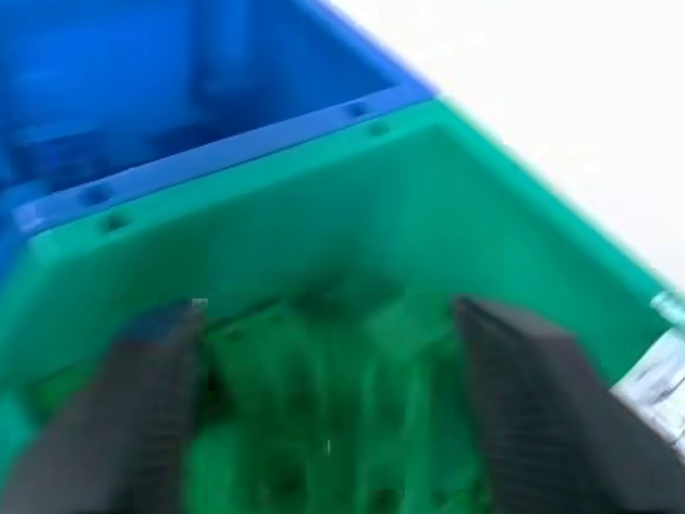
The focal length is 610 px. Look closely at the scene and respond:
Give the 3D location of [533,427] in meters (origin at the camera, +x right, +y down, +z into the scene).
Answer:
(0.022, 0.019, 0.070)

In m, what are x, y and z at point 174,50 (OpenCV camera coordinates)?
(-0.071, -0.088, 0.254)

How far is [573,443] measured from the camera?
6.3 centimetres

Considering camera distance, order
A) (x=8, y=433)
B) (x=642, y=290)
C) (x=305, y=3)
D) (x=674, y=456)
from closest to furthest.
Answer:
(x=674, y=456) → (x=8, y=433) → (x=642, y=290) → (x=305, y=3)

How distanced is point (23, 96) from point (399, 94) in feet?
0.471

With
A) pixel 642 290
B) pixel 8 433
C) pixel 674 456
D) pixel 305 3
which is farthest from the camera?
pixel 305 3

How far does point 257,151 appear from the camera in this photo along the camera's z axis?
0.170m

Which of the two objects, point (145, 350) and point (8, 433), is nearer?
point (145, 350)

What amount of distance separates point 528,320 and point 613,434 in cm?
2.2

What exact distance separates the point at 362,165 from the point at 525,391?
0.122m

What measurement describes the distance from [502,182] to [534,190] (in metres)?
0.010

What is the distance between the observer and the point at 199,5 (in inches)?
9.78

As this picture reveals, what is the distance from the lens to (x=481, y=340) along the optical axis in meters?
0.087

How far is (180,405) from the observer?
8.1cm

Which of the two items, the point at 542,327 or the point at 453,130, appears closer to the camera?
the point at 542,327

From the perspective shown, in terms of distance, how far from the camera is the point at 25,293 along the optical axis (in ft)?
0.441

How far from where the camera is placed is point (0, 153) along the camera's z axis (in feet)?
0.719

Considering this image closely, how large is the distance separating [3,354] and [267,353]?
0.075 metres

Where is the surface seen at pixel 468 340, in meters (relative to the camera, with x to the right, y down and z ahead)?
(0.019, 0.013, 0.092)

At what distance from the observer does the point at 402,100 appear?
0.659 feet

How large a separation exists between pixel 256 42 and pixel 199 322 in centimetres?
20.7

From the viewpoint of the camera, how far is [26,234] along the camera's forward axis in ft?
0.445

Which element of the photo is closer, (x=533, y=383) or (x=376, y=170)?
(x=533, y=383)
